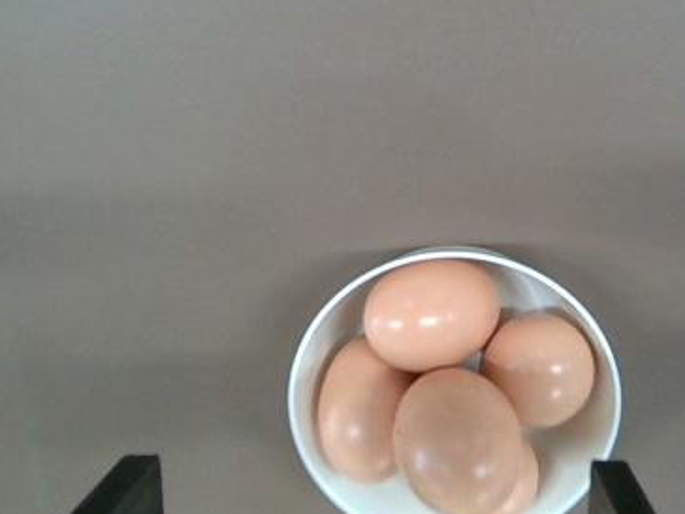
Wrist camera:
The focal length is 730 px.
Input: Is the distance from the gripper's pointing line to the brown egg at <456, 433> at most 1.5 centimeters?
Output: no
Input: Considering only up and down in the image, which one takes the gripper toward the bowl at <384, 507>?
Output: down
